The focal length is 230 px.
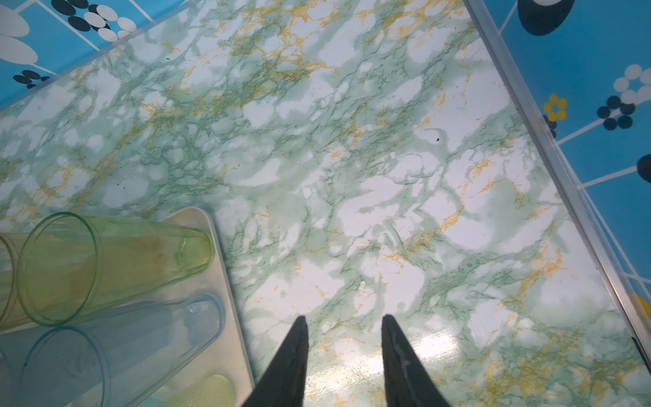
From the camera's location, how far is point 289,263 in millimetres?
292

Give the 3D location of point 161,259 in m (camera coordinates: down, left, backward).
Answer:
(0.057, 0.180, -0.232)

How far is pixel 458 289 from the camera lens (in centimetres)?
25.8

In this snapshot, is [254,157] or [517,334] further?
[254,157]

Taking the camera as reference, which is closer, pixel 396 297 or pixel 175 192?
pixel 396 297

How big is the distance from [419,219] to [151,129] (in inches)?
16.25

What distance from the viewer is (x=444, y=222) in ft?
0.884

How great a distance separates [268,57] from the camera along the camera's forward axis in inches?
13.27

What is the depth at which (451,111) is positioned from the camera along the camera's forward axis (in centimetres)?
28.6

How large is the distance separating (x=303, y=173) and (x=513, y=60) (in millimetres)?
311

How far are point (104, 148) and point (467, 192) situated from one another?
53.4 centimetres

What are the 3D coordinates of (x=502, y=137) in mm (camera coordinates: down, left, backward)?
(-68, -196, -272)

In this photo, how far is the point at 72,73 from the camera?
1.276 ft

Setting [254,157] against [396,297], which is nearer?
[396,297]

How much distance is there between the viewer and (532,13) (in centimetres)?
27.8

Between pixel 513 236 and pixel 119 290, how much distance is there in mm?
389

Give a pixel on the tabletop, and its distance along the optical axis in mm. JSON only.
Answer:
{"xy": [352, 158], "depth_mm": 297}

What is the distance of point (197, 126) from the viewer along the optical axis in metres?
0.339
